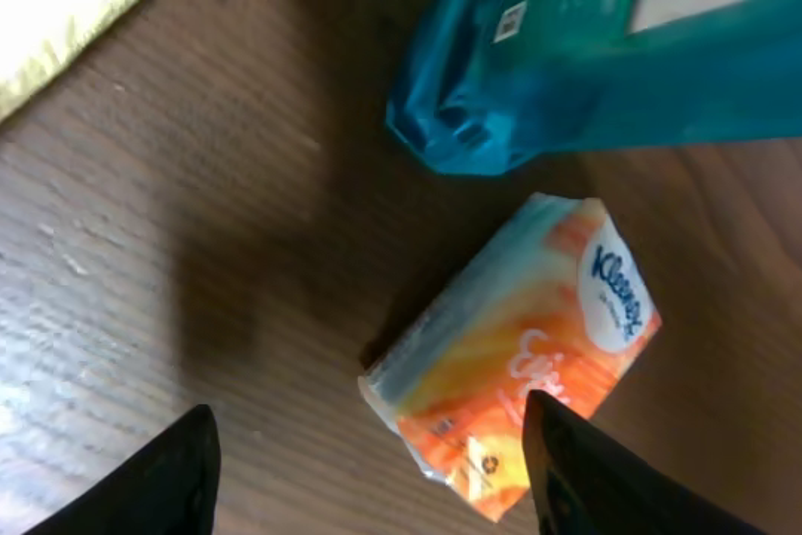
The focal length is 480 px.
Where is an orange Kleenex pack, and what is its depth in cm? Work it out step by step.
Position in the image: (525, 372)
Endpoints: (416, 462), (623, 242)
Size in the image = √((623 − 416)² + (462 − 242)²) = 302 px
True size ≈ 7.7 cm
Distance = focal length × true size / size in the image = 480 × 7.7 / 302 = 12.2 cm
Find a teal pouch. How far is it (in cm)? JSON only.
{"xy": [602, 75], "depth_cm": 6.6}
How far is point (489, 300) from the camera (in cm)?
11.9
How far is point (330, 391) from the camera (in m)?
0.134
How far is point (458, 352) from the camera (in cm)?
11.7
